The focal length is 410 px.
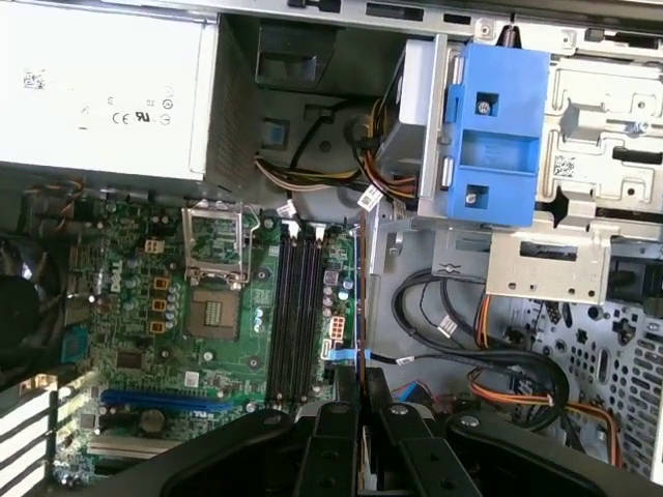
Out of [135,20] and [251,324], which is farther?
[251,324]

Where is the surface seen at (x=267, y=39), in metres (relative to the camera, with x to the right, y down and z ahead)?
(-0.031, -0.103, 0.196)

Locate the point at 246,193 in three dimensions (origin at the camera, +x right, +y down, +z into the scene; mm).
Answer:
(-63, -44, 301)

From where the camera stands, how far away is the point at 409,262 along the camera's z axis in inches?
14.13

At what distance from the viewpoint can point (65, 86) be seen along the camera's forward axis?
0.643 ft

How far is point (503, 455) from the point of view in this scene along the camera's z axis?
0.095m

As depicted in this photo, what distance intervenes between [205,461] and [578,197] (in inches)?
7.73

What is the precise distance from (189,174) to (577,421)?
291 millimetres

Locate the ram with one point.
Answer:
(358, 311)

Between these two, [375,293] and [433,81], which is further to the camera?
[375,293]

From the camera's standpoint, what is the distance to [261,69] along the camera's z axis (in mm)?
200

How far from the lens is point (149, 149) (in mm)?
198

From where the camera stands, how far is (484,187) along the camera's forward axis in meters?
0.192

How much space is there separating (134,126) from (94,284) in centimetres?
19.7

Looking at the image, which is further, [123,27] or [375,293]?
[375,293]

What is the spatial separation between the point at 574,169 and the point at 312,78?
5.36 inches

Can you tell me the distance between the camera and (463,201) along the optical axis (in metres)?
0.189

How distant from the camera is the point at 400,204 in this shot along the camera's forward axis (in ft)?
1.042
